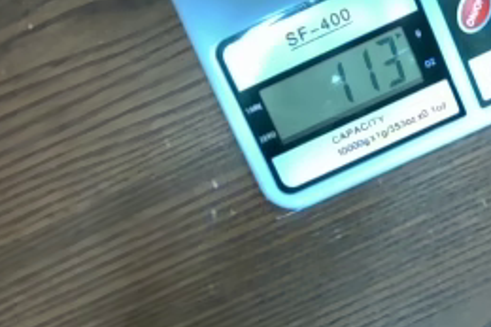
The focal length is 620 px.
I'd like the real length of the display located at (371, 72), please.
About 2.1 inches.

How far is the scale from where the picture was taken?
About 8.0 inches.

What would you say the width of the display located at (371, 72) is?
About 0.8 inches.

